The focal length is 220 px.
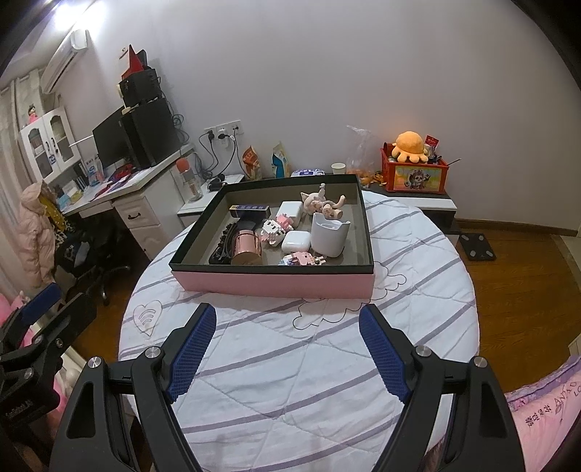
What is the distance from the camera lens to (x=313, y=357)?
0.224 m

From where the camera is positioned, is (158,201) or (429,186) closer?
(429,186)

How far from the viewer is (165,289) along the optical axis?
337 mm

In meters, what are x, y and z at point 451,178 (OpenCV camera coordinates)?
(1.005, -0.428, 1.044)

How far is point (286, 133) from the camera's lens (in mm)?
1128

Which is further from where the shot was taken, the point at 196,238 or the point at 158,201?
the point at 158,201

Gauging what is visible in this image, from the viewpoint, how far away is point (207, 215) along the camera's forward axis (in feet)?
1.324

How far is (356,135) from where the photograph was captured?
95.0 cm

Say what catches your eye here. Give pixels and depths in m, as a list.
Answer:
- bed [298,363]: 0.221 m

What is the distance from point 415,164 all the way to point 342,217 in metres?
0.767

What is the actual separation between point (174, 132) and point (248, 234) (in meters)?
1.211

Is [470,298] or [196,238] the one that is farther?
[196,238]

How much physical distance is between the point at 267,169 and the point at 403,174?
788 millimetres

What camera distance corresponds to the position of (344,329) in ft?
0.792

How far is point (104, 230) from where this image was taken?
1376 mm

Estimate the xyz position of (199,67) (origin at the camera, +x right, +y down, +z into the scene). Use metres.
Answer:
(-0.498, -1.042, 0.895)

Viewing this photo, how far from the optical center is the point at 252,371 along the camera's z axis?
22.2 centimetres

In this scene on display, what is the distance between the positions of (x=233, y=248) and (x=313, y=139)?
3.357 ft
